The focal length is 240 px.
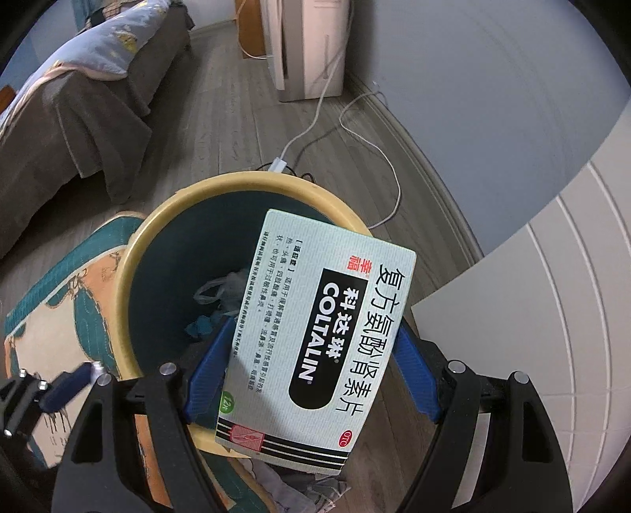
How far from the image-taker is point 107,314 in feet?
0.646

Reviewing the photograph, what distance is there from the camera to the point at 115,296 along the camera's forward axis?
17.4 centimetres

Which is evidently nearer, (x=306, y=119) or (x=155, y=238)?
(x=155, y=238)

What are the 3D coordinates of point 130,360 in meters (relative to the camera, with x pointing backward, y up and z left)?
(-0.156, -0.090, 0.161)

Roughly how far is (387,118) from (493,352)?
65.4cm

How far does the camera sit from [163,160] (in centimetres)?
62.8

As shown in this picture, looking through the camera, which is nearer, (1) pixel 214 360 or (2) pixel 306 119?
(1) pixel 214 360

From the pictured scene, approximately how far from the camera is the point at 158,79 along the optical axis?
2.379 ft

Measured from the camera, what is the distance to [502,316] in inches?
7.78

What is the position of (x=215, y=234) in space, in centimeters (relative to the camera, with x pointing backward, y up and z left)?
(-27.8, 2.9, 11.7)

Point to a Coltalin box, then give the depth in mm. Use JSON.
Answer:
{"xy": [315, 336], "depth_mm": 99}

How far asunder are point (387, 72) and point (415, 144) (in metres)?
0.239

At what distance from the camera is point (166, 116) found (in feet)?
2.452

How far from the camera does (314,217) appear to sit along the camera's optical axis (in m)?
0.242

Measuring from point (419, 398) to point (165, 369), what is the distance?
0.305 ft

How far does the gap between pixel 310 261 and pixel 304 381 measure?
0.053 m

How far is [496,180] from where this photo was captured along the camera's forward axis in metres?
0.323

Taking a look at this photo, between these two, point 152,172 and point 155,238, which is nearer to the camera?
point 155,238
